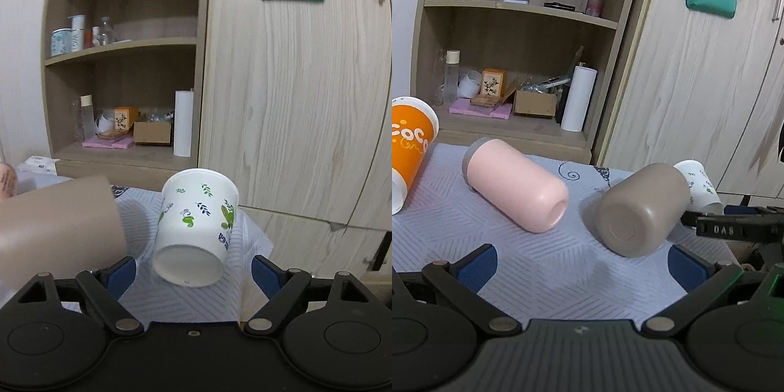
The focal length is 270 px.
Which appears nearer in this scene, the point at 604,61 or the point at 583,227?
the point at 583,227

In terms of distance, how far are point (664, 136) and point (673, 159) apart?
0.075 meters

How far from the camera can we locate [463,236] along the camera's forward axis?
0.748 ft

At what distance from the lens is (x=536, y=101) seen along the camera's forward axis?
0.684 meters

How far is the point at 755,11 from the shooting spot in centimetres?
43.4

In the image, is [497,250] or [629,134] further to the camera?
[629,134]

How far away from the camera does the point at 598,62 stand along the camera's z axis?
0.621m

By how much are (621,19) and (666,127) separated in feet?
0.895

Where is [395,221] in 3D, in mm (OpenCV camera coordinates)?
(-186, 27, 210)

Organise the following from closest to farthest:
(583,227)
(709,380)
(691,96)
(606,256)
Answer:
(709,380), (606,256), (583,227), (691,96)

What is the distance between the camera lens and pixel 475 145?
10.02 inches

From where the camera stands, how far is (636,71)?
1.688ft

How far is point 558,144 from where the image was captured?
24.91 inches

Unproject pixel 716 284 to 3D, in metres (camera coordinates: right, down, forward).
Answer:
(0.043, 0.030, 0.079)

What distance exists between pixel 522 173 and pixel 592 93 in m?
0.490

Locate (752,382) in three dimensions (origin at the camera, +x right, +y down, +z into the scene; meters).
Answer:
(0.033, 0.038, 0.036)

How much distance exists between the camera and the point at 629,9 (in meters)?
0.478

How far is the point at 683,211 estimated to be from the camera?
0.268 meters

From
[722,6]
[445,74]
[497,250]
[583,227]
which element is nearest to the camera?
[497,250]

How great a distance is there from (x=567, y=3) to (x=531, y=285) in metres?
0.796

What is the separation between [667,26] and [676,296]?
50.5cm

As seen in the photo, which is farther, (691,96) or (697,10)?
(691,96)

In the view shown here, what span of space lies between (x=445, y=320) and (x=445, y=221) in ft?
0.675
